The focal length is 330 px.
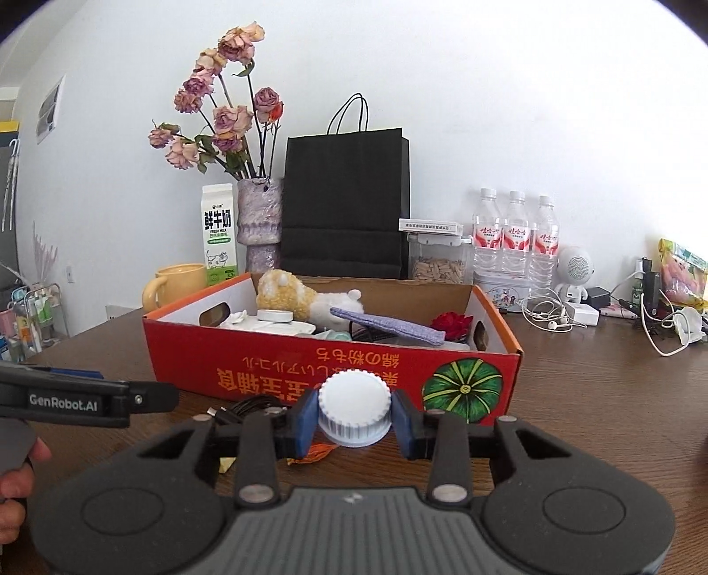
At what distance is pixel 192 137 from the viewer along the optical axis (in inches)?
30.22

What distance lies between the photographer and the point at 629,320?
511mm

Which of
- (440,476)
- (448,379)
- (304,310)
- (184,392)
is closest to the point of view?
(440,476)

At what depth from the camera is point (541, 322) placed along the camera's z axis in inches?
19.34

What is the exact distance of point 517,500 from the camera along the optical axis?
49 mm

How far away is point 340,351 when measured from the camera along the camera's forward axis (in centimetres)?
22.9

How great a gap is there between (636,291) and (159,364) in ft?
2.81

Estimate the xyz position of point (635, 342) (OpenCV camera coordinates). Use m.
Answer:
(0.470, 0.038, 0.403)

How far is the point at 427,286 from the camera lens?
1.397ft

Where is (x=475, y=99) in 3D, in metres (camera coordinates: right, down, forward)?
(0.257, -0.469, 0.554)

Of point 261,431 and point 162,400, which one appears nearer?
point 261,431

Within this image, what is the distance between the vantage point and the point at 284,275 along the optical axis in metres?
0.36

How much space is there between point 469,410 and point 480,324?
5.51 inches

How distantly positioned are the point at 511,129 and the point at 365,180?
13.44 inches

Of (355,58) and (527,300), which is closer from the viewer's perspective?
(527,300)

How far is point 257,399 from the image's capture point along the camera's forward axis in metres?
0.25

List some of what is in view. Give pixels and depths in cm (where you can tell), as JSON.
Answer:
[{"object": "seed jar", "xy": [438, 261], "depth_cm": 58.2}, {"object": "orange wrapper", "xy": [317, 454]}, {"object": "red cardboard box", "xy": [266, 372], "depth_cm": 24.9}, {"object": "white ribbed cap", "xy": [354, 403], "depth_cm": 12.4}]

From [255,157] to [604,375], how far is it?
2.616 ft
